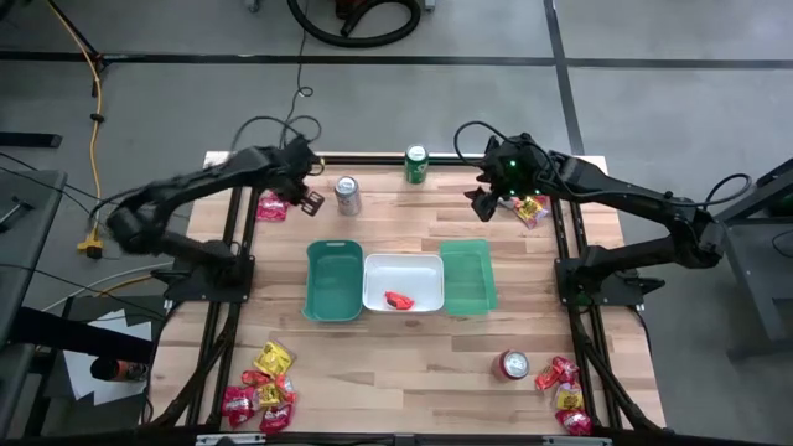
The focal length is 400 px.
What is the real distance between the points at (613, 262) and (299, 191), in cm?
73.7
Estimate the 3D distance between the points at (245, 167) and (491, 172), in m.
0.482
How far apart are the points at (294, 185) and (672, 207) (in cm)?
75.6
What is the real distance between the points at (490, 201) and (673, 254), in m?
0.342
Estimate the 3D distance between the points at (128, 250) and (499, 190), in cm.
71.0
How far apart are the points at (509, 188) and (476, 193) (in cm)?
6.9
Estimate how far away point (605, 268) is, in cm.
88.2
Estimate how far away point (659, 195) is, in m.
0.673
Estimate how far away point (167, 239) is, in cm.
74.8
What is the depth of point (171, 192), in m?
0.679
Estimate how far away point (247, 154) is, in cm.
78.4
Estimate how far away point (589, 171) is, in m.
0.709
